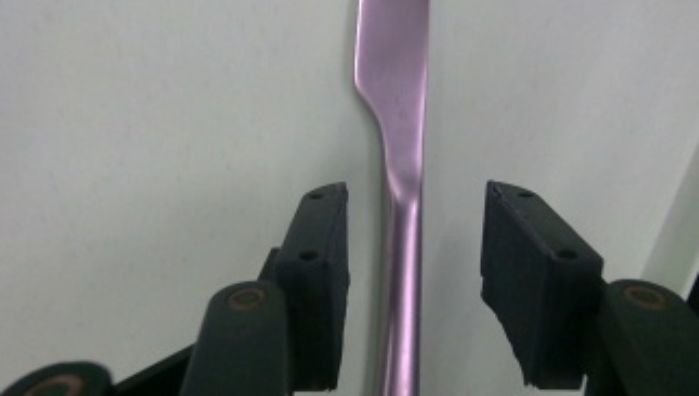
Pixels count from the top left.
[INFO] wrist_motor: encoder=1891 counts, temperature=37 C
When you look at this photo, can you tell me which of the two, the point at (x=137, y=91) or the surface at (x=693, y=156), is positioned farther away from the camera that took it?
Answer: The surface at (x=693, y=156).
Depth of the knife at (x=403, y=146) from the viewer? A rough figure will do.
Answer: About 0.14 m.
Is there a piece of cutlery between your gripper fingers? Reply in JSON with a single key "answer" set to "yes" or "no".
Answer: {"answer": "yes"}
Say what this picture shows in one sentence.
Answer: A shiny purple-pink metal knife lies on a pale surface between two dark gripper fingers.
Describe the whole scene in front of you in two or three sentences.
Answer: My two dark gripper fingers are open, one on each side of a purplish metal knife. The knife lies on a plain, light grey surface, with its blade towards the top of the view and its handle running down between the fingers. No other loose objects are clearly visible.
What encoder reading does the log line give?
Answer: The encoder reading is 1891 counts.
